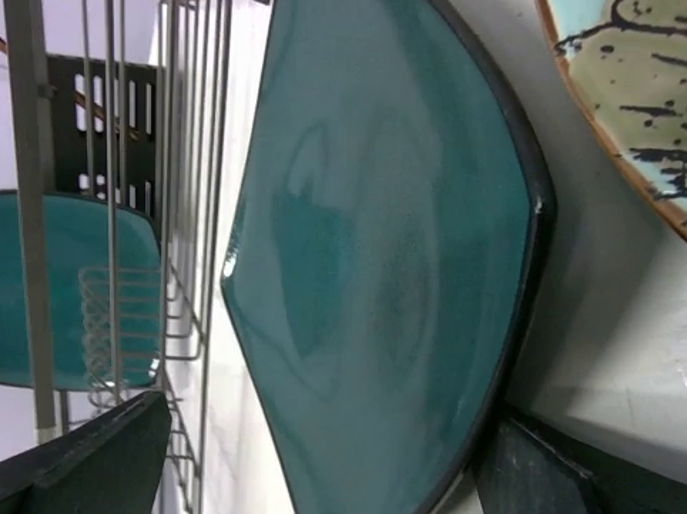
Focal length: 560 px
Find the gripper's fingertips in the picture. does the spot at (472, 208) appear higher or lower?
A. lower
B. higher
B.

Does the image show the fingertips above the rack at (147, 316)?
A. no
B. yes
A.

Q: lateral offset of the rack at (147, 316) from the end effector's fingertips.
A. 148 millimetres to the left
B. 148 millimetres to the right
A.

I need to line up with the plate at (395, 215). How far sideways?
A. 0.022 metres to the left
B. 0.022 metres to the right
B.

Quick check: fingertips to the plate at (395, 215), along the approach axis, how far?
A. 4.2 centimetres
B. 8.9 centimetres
A.

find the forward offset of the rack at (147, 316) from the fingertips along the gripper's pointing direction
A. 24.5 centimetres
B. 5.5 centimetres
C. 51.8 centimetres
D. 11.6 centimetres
A.

